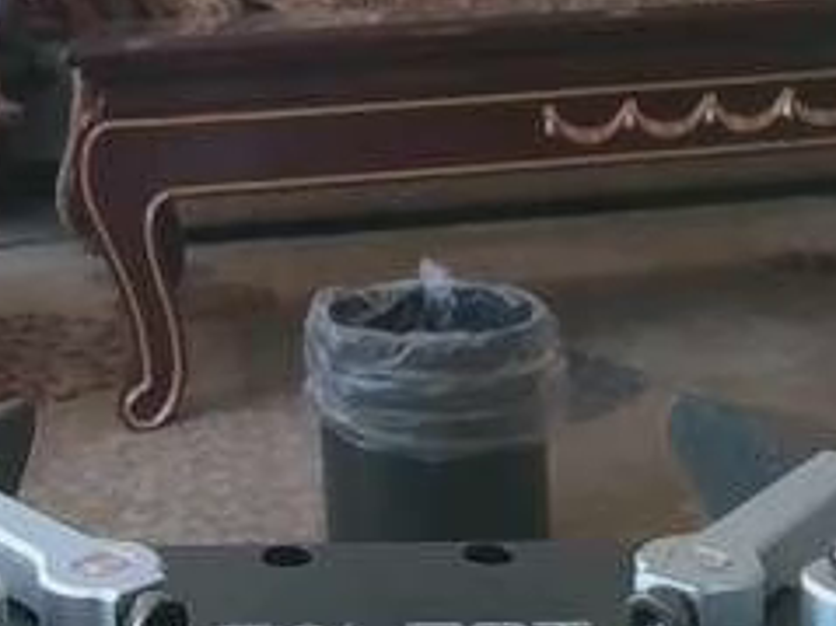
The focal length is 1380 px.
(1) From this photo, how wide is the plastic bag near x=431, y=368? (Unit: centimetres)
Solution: 23.1 cm.
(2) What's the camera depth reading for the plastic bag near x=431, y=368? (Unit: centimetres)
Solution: 119.7 cm.
